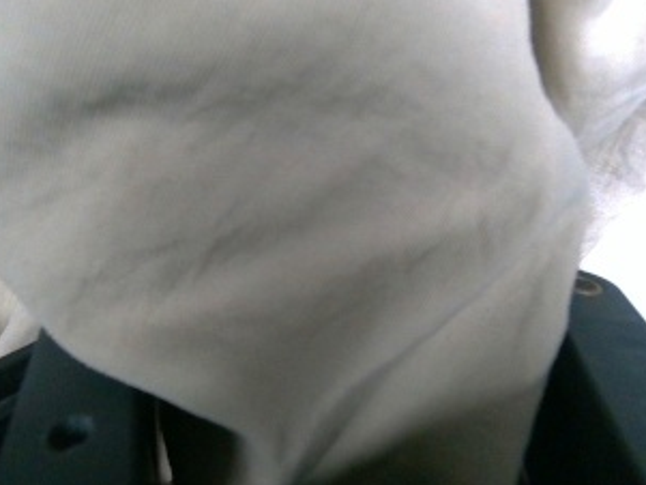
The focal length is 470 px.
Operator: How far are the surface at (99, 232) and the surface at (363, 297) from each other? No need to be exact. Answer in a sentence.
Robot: I get 4 centimetres.
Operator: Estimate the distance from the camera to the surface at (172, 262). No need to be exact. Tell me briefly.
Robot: Roughly 6 centimetres from the viewpoint.
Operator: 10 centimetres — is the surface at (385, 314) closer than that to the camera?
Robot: yes
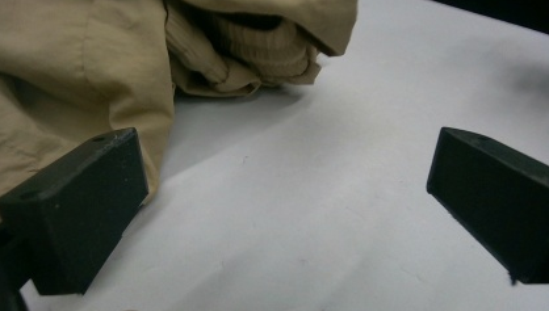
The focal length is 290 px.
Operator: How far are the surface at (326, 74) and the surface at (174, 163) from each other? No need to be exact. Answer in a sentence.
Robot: I get 16 centimetres.
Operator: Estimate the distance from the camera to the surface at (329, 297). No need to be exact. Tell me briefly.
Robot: Roughly 14 centimetres from the viewpoint.
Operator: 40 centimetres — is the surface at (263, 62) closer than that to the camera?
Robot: yes
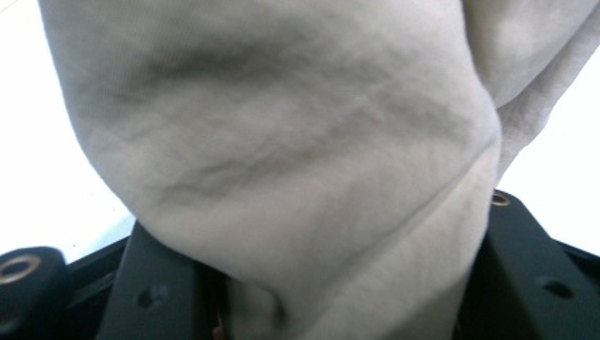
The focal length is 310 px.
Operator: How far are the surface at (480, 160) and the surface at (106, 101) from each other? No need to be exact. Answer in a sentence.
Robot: I get 9 centimetres.
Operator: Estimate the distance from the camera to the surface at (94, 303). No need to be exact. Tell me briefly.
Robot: Roughly 7 centimetres from the viewpoint.
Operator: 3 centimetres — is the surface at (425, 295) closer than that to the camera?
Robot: no
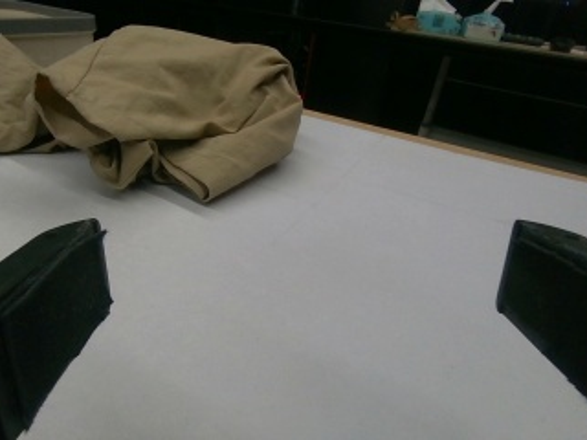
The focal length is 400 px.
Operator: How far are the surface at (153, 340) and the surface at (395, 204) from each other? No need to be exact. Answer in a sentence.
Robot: I get 21 centimetres.
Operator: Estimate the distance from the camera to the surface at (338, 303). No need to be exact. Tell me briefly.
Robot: Roughly 21 centimetres from the viewpoint.
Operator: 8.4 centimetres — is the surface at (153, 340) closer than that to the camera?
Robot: no
